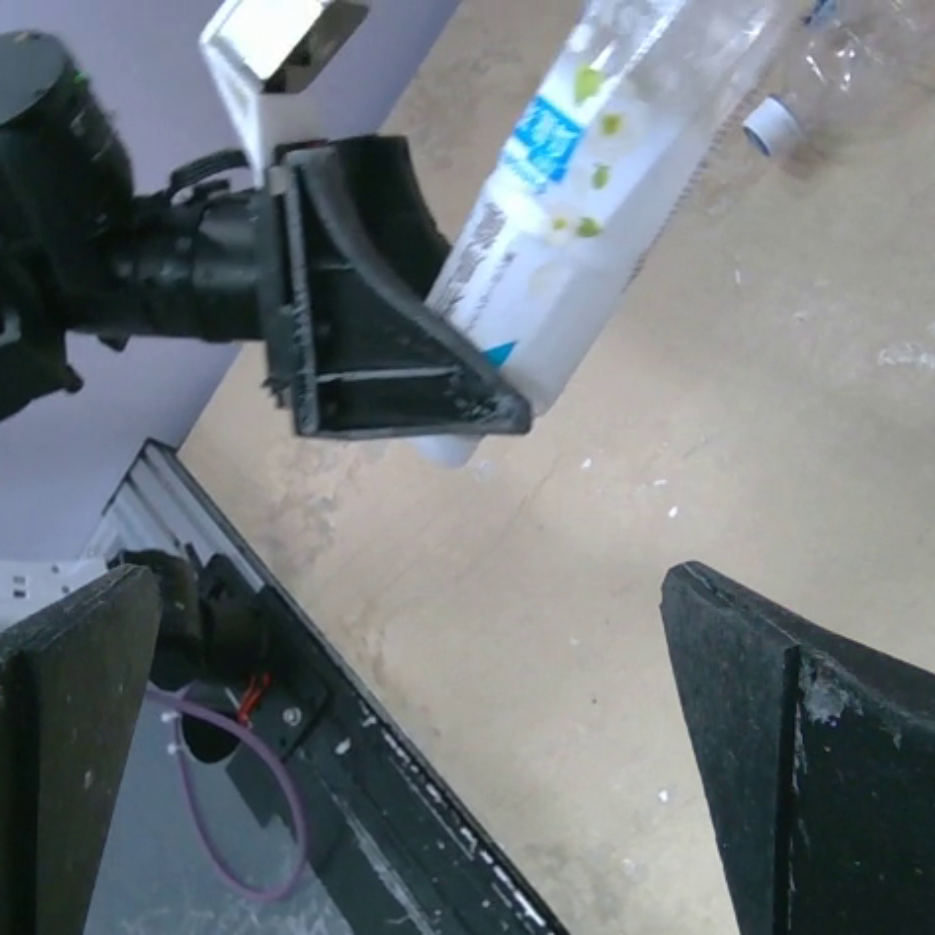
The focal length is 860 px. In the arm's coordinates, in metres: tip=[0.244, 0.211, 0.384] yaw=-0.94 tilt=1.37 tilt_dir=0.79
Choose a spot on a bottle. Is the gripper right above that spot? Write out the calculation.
Bottle: pixel (661, 64)
Going straight down, the gripper lands at: (881, 758)
Offset right in the image ≈ 0.038 m (as if seen from straight overhead; perspective puts the point's pixel left of the landing spot)
Offset up in the image ≈ 0.167 m
Image right, in the arm's axes = (cos(yaw), sin(yaw)) = (cos(-0.94), sin(-0.94)) = (0.590, -0.808)
Image up, in the arm's axes = (-sin(yaw), cos(yaw)) = (0.808, 0.590)
Move = offset right × image right + offset up × image up = 0.038 × (0.590, -0.808) + 0.167 × (0.808, 0.590) = (0.157, 0.068) m
Goal = tip + move = (0.244, 0.211) + (0.157, 0.068) = (0.401, 0.279) m
Distance to move = √(0.157² + 0.068²) = 0.171 m
Lined up (within 0.02 m)? 0.171 ≥ 0.02, so no
